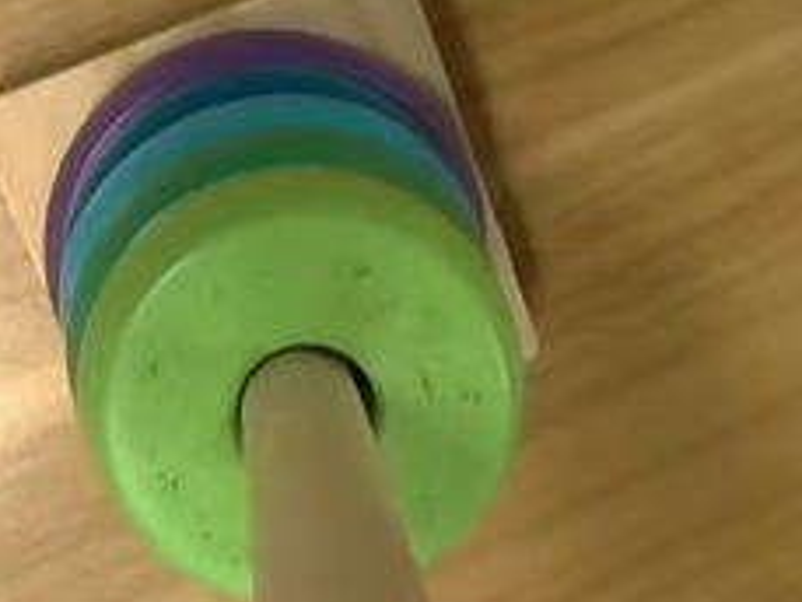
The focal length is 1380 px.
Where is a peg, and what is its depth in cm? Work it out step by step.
Pixel: (323, 561)
Edge pixels: (255, 592), (422, 574)
Apparent span = √((422 - 255)² + (592 - 574)²) = 168 px
Physical span ≈ 1.5 cm
Depth = focal length · physical span / apparent span = 1380 · 1.5 / 168 = 12.3 cm
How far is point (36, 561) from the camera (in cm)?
28.7
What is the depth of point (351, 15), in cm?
24.9
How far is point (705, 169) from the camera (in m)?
0.28
